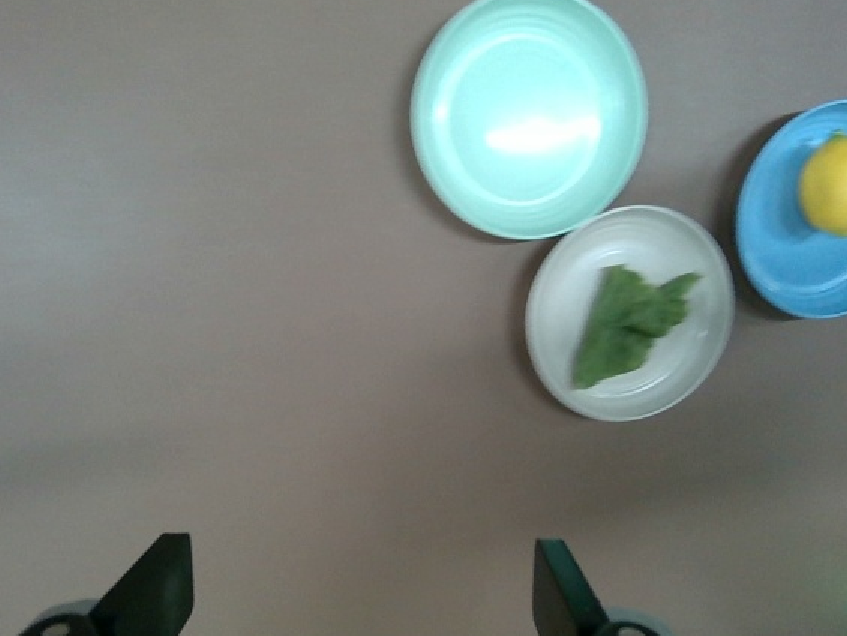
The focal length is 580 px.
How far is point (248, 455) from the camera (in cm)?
53.0
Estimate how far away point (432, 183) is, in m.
0.482
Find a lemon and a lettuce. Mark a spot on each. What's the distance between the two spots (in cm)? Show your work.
Lemon: pixel (840, 185), depth ≈ 49.7 cm
Lettuce: pixel (628, 323), depth ≈ 53.4 cm
Gap in the image plane ≈ 20.6 cm
Depth gap = 53.4 - 49.7 = 3.7 cm
Straight-line distance = √(gap in the image plane² + depth gap²) = √(20.6² + 3.7²) = 20.9 cm
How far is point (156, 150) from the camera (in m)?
0.470
